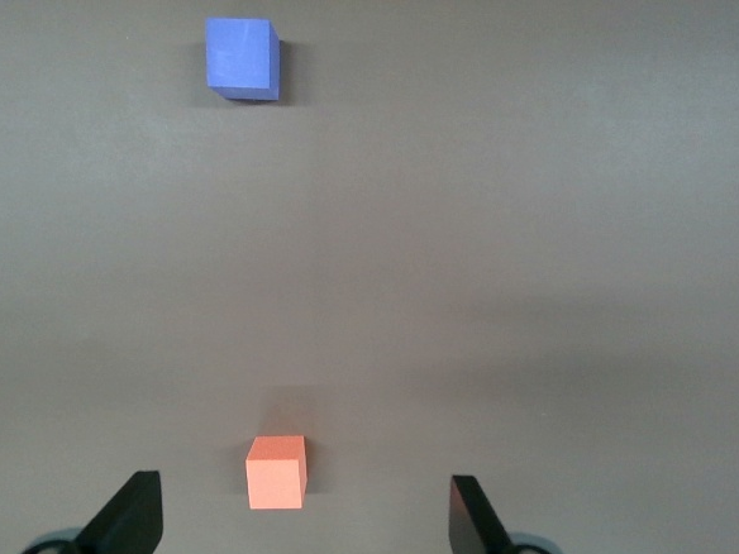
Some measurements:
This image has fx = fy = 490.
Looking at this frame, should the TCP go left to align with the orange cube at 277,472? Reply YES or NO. YES
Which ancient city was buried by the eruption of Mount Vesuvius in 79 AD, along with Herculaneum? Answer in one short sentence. The Roman city of Pompeii was buried by the eruption.
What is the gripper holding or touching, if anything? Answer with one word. Nothing
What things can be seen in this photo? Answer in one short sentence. A blue cube, an orange cube and two dark gripper fingers are in view over a plain grey surface.
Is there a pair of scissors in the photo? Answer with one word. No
